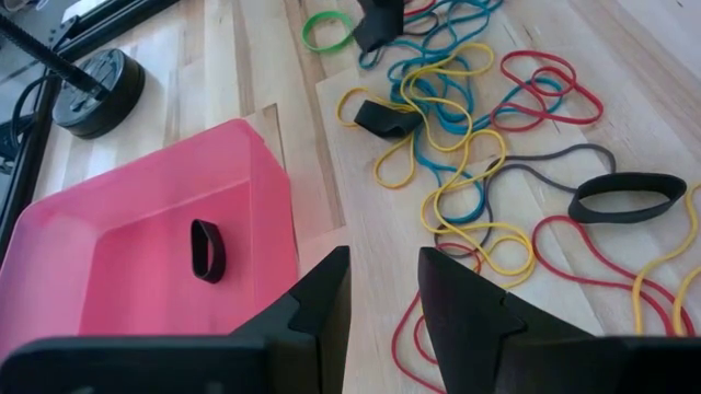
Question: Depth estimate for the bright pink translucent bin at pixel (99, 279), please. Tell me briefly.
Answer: About 34.8 centimetres from the camera.

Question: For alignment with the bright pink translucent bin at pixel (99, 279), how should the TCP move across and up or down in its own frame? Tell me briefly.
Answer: Adjust 26.3 centimetres left and 13.7 centimetres down.

